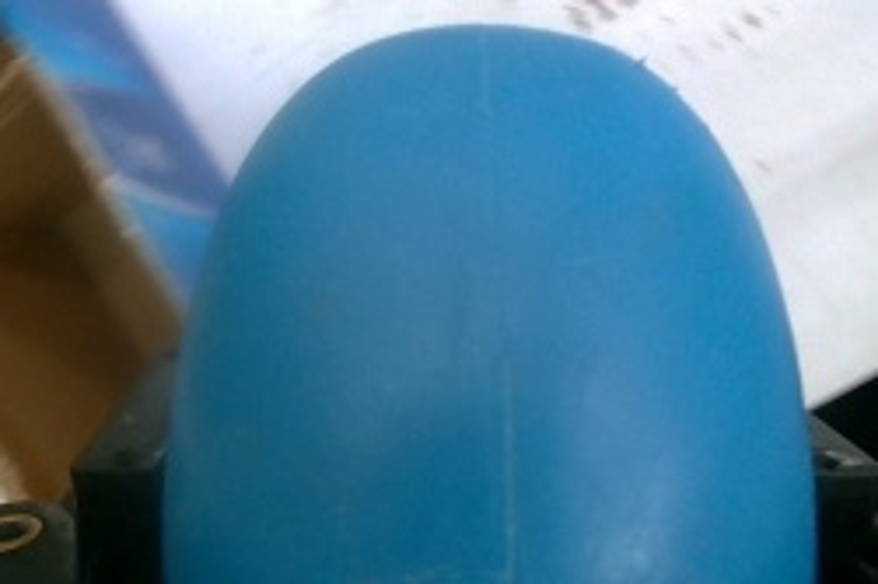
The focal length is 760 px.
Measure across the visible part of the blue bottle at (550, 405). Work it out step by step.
Physical size ≈ 6.1 cm
Endpoints: (176, 405), (799, 405)
Size in the image = 799 − 176 = 623 px
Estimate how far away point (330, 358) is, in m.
0.07
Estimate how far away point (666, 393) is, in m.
0.07
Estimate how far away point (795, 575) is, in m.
0.07
